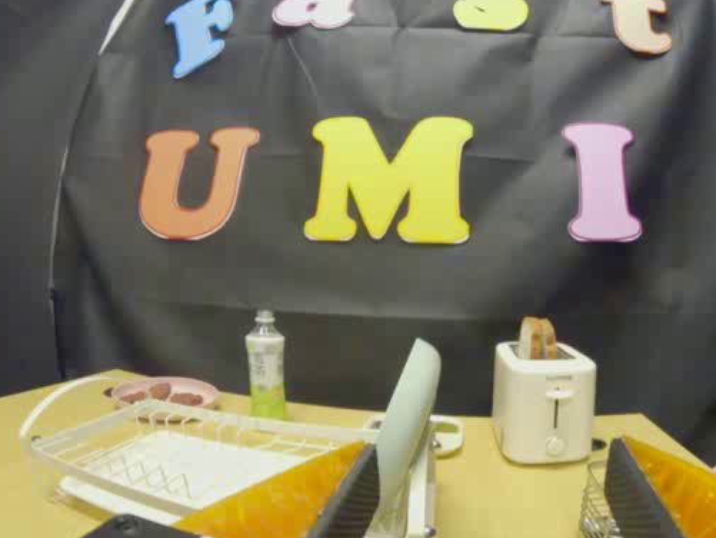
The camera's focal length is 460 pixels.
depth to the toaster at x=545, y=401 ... 52.5 cm.
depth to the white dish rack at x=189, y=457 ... 51.7 cm.
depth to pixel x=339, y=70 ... 99.9 cm.
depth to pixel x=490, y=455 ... 57.8 cm.
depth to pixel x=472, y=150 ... 93.5 cm.
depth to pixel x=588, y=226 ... 86.7 cm.
